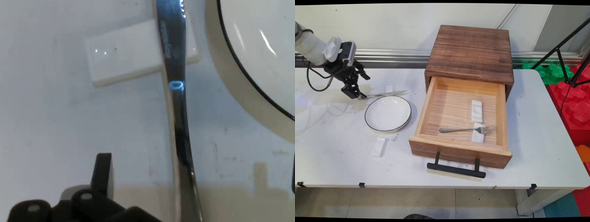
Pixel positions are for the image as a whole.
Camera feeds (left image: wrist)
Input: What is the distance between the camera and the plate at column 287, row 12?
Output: 26 cm.
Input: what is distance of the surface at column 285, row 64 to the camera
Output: 25 cm.
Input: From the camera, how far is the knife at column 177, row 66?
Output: 26 cm.
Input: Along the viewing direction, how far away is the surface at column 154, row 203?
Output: 27 cm.
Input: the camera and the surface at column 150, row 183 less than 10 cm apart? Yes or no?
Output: No.
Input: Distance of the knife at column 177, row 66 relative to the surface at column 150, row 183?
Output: 8 cm.
